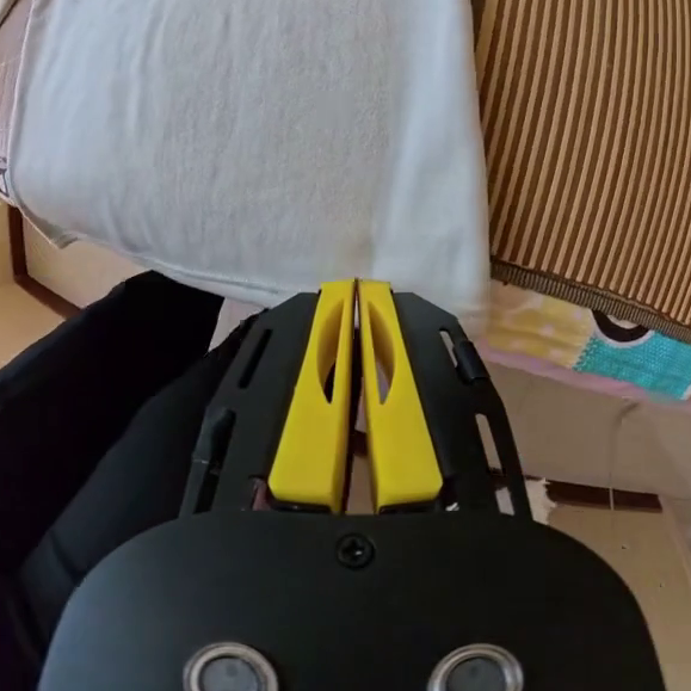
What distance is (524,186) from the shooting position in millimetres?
164

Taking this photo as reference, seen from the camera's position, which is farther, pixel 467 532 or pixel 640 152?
pixel 640 152

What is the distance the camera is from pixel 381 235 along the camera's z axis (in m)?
0.187

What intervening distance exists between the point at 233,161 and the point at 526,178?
0.599 feet

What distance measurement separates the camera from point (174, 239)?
0.220 meters

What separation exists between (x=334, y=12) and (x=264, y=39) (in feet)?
0.157

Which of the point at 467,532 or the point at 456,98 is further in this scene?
the point at 456,98

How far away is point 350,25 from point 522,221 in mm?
157

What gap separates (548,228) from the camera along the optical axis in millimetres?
170

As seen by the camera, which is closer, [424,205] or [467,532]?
[467,532]

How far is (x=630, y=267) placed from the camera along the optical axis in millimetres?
164

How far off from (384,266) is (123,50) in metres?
0.272

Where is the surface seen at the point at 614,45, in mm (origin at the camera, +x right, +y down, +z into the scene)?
(169, -177, 108)

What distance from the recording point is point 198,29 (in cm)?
14.8

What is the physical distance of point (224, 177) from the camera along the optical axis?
7.49 inches

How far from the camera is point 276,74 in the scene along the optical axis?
157mm

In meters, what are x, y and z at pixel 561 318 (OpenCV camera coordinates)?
(0.140, -0.014, 0.190)
